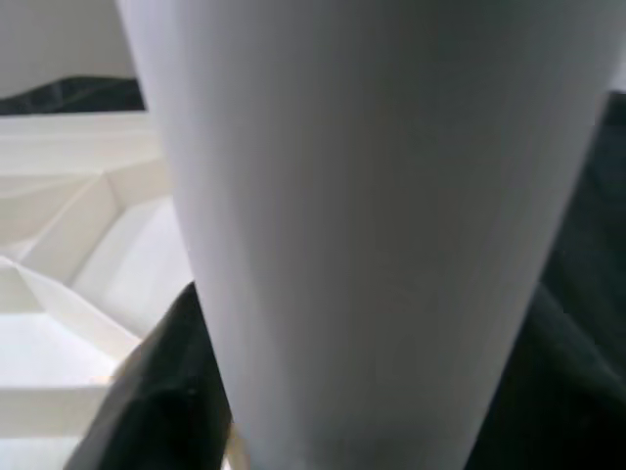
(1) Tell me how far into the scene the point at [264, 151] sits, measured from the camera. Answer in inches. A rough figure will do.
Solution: 2 in
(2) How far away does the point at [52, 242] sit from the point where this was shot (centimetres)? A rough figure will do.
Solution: 24 cm
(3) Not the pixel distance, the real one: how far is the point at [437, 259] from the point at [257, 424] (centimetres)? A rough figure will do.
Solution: 4 cm
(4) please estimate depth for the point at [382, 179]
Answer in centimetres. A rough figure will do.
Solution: 4 cm
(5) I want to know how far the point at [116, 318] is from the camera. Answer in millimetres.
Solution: 222 mm
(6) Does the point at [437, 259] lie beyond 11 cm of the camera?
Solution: Nope
